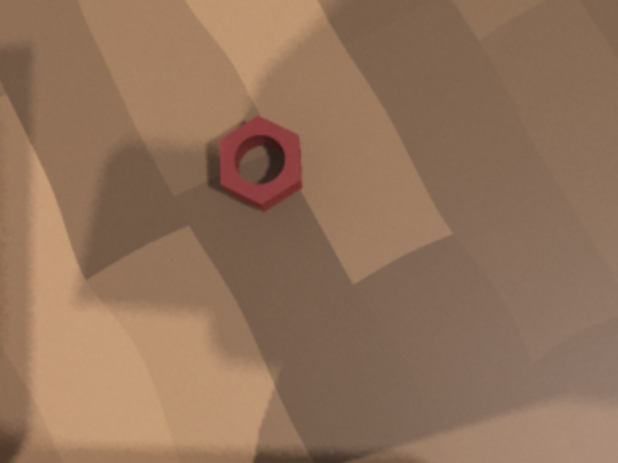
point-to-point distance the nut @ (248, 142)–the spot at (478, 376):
2.1 inches.
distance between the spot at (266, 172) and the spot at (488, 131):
1.5 inches.
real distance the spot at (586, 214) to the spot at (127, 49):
3.2 inches.
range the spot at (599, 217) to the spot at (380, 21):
1.9 inches.
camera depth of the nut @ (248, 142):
5.3 inches.
